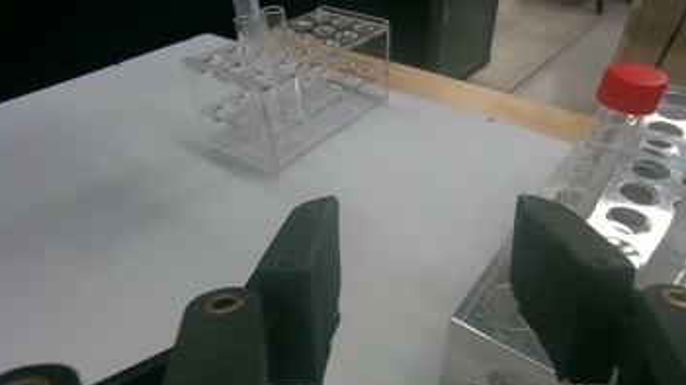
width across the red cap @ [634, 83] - 2 cm
